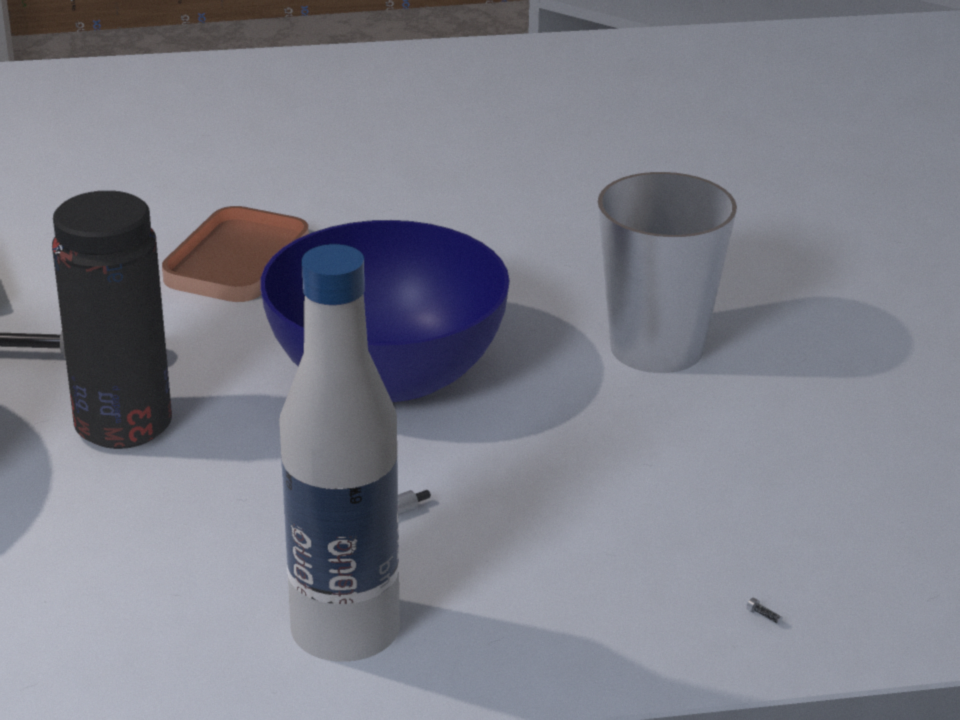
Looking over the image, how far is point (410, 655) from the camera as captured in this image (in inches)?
41.39

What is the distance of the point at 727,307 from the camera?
4.470 feet

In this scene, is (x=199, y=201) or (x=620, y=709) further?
(x=199, y=201)

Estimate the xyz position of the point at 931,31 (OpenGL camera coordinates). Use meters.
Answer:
(0.412, 0.300, -1.779)

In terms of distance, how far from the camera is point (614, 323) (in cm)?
128.7

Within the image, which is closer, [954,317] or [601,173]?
[954,317]

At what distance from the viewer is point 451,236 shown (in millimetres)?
1306

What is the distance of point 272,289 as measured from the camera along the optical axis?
1268mm

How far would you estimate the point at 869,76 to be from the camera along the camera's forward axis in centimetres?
169.4

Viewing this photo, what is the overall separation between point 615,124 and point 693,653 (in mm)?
656

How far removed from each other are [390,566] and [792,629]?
0.227 m

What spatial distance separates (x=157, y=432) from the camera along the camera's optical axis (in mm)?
1211

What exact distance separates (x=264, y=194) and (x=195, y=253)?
106 millimetres

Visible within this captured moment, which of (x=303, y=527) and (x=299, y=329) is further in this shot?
(x=299, y=329)

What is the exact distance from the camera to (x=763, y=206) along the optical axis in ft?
4.887

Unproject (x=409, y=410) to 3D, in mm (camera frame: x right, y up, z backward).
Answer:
(-45, -32, -1250)

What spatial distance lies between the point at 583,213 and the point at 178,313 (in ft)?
1.064
